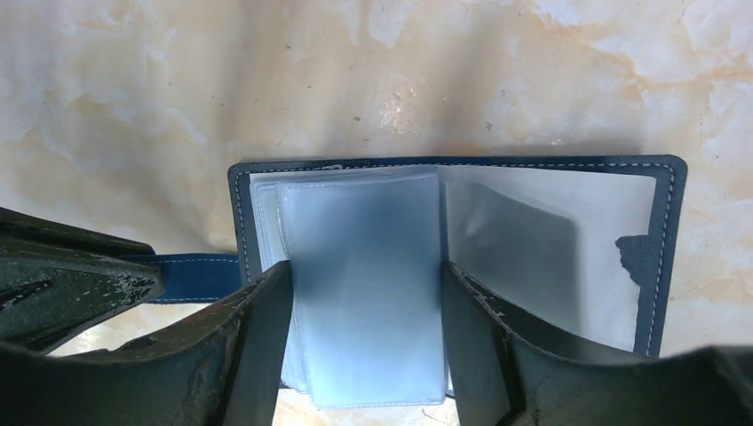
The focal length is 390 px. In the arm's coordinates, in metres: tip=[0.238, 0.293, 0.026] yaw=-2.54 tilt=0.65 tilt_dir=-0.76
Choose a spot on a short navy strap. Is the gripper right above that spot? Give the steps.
Short navy strap: pixel (200, 274)
Spot straight below the gripper: (366, 268)
Error right in the picture ≈ -0.074 m
Error up in the picture ≈ -0.010 m
Picture right, in the arm's axes = (cos(yaw), sin(yaw)) = (cos(-2.54), sin(-2.54)) = (-0.824, -0.566)
Picture up, in the arm's axes = (-sin(yaw), cos(yaw)) = (0.566, -0.824)
Move = error right × picture right + error up × picture up = -0.074 × (-0.824, -0.566) + (-0.010) × (0.566, -0.824) = (0.055, 0.050) m
Target = tip + move = (0.238, 0.293) + (0.055, 0.050) = (0.293, 0.343) m
Length of the move = √(0.055² + 0.050²) = 0.074 m
Lined up (within 0.02 m)? 0.074 ≥ 0.02, so no
